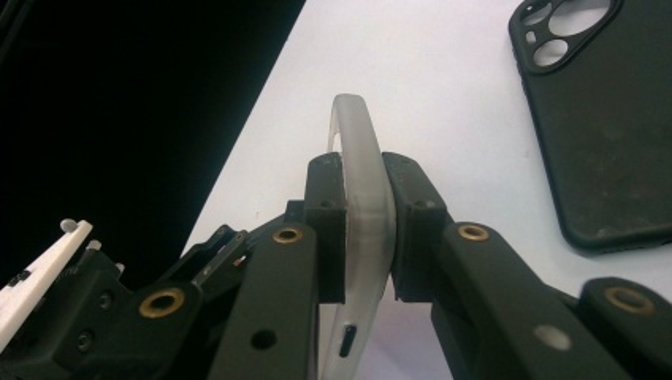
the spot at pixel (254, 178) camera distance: 42.9 cm
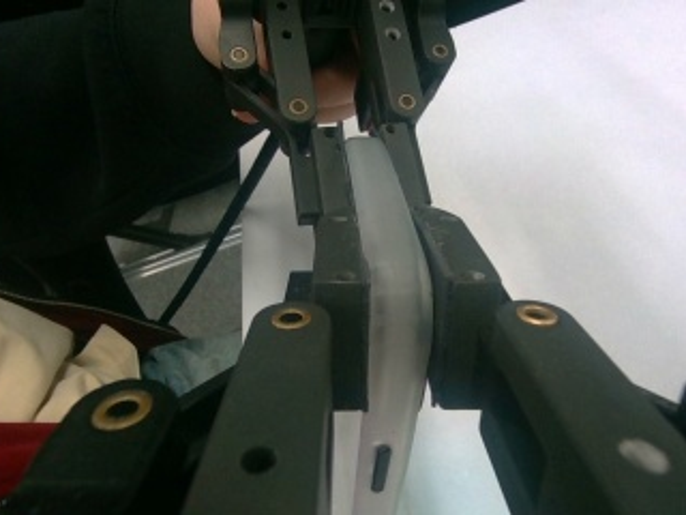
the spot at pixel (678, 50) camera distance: 35.7 cm
